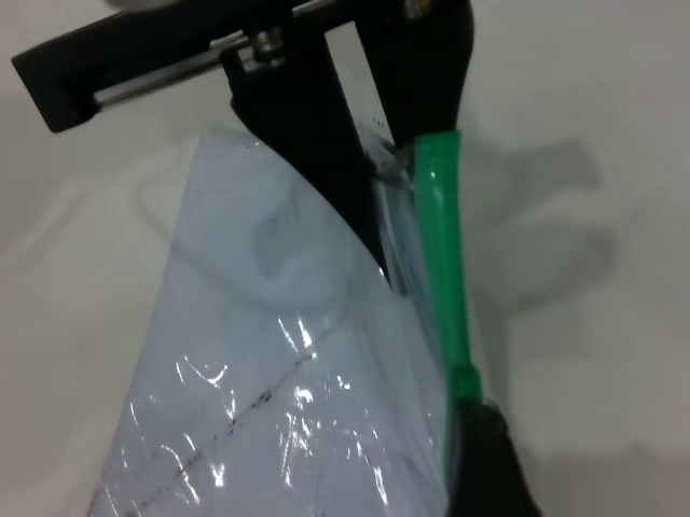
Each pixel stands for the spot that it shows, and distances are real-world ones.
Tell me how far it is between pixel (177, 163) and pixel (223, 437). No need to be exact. 15 cm
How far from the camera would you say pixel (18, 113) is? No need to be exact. 40 cm
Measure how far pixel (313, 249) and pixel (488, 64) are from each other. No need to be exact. 13 cm
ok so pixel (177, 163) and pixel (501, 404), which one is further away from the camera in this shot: pixel (177, 163)
